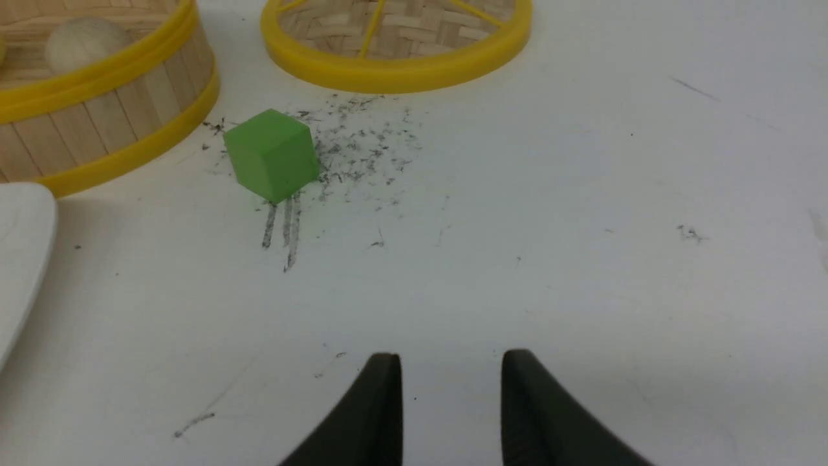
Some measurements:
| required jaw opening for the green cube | 4.8 cm. |
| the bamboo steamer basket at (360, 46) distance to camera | 42.3 cm. |
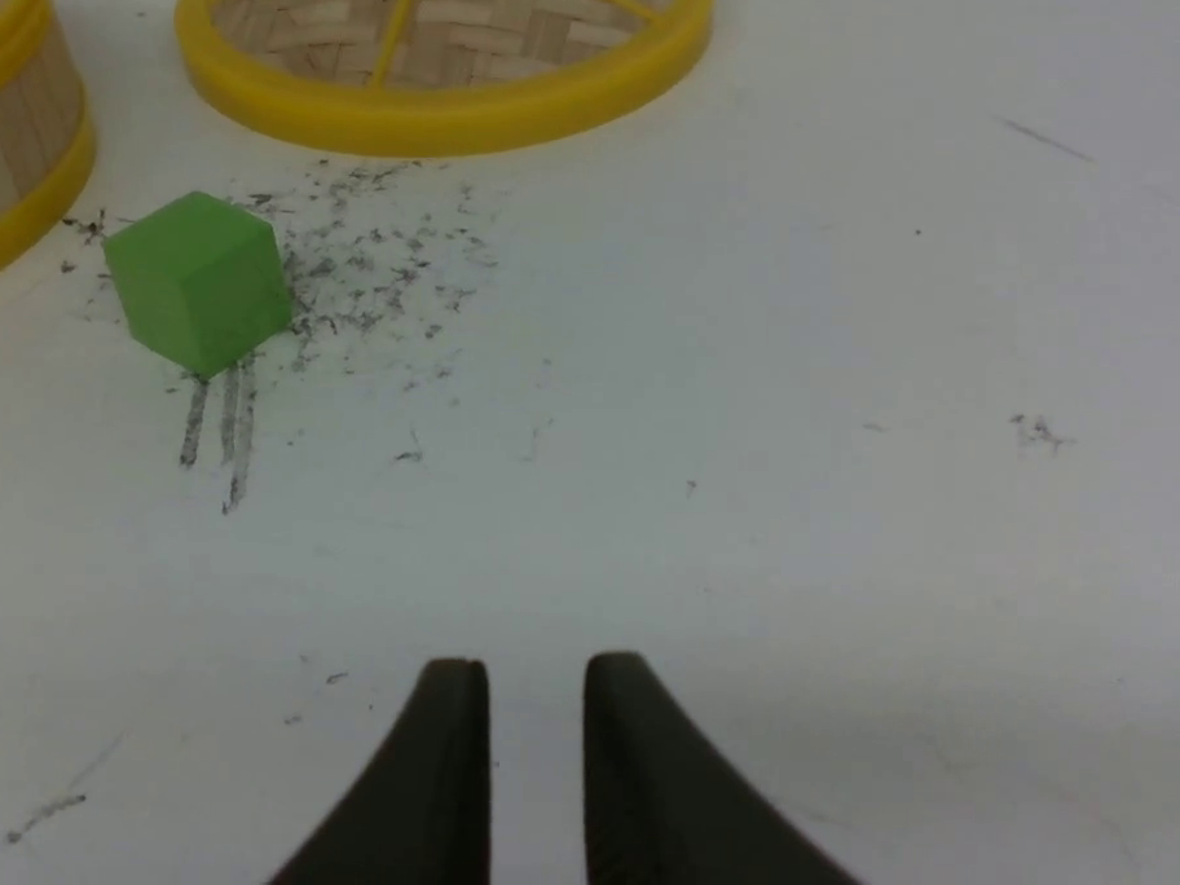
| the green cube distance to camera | 31.7 cm. |
